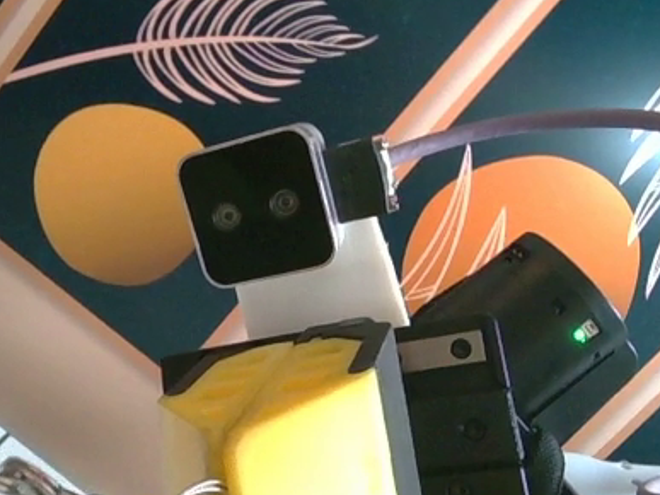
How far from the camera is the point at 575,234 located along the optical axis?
2.222 feet

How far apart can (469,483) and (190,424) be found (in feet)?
0.287

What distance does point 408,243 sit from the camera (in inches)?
26.35

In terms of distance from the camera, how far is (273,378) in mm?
148

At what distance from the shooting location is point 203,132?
25.21 inches

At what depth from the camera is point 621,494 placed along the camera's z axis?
0.314m

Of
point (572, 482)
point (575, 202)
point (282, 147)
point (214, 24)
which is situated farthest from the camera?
point (575, 202)

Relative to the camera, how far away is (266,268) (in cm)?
20.3

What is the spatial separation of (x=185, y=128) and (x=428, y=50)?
23.7 cm

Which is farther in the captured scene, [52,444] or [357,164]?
[52,444]

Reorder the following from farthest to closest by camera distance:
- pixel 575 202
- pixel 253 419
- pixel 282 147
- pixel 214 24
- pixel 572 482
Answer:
pixel 575 202, pixel 214 24, pixel 572 482, pixel 282 147, pixel 253 419

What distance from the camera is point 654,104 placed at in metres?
0.660

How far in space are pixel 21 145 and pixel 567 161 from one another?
1.708ft

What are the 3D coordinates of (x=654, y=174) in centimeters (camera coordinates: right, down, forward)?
(30.2, -6.7, 67.2)

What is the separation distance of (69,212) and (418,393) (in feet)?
1.751

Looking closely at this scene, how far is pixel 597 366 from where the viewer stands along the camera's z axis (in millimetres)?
259

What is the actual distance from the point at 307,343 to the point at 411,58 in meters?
0.513

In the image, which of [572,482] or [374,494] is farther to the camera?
[572,482]

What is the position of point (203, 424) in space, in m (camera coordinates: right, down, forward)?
(-0.024, 0.034, 0.126)

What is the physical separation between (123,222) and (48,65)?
0.533 ft

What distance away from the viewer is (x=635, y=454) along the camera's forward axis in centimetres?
72.1

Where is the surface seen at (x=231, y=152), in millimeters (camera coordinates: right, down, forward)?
(-29, -28, 198)
